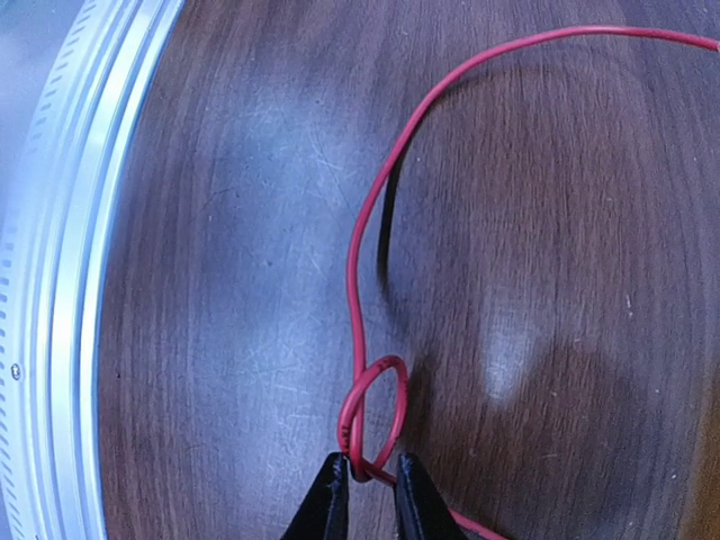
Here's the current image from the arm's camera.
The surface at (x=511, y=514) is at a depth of 103 mm.
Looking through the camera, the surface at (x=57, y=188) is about 166 mm away.
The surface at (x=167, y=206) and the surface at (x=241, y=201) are 38 mm apart.
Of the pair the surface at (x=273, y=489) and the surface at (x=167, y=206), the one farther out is the surface at (x=167, y=206).
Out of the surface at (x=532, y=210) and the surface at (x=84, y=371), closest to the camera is the surface at (x=532, y=210).
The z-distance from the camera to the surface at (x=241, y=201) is 137 mm.
